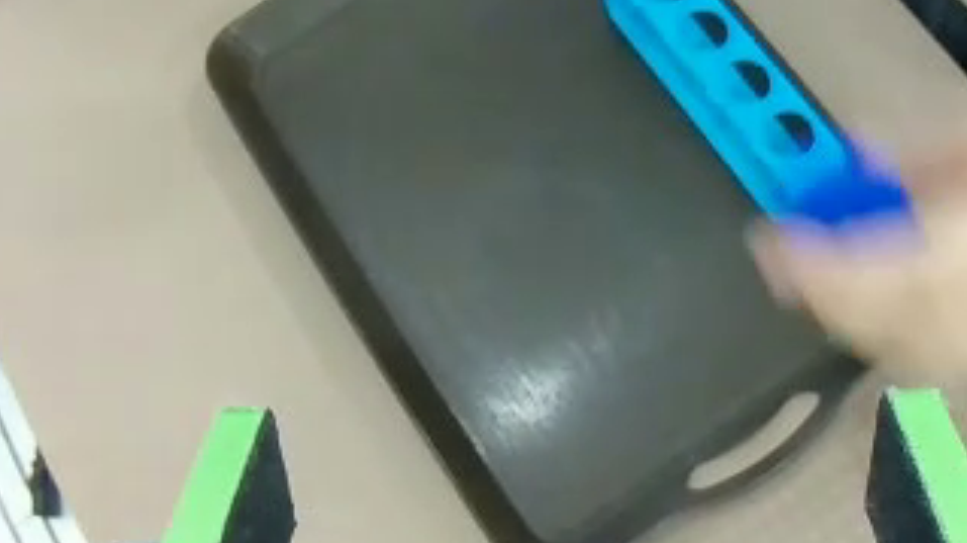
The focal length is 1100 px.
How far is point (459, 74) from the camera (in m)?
0.668
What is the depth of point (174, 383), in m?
0.614
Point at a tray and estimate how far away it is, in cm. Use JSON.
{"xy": [522, 229], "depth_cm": 62.8}
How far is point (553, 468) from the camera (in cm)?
57.6
